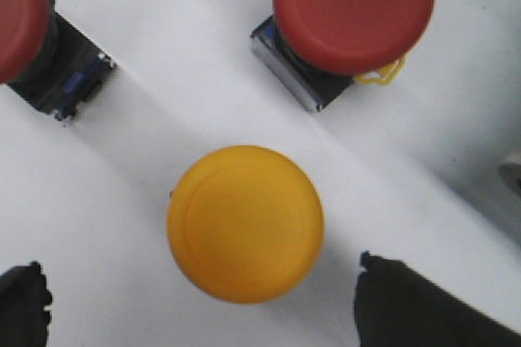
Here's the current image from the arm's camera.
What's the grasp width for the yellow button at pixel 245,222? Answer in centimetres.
3.8 centimetres

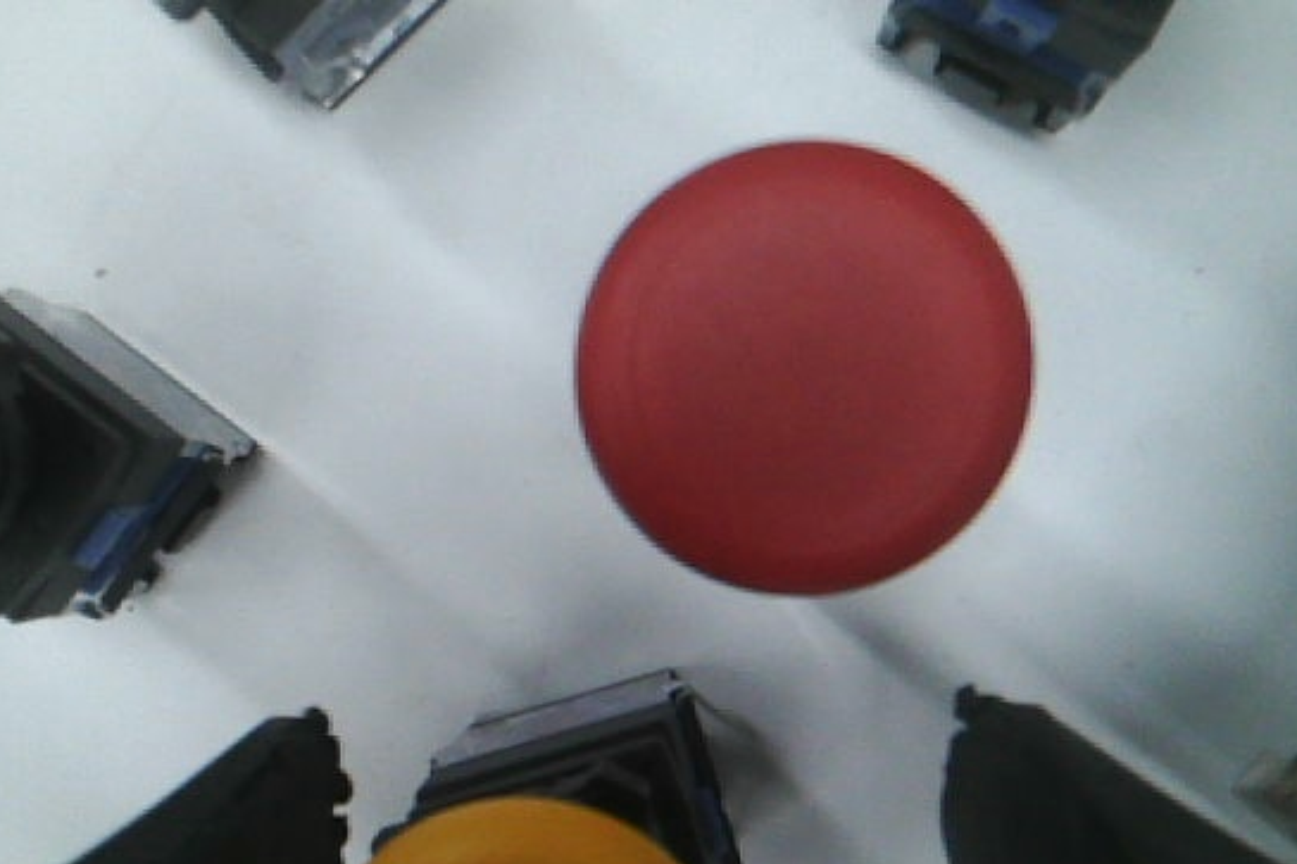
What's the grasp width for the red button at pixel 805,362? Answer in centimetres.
3.8 centimetres

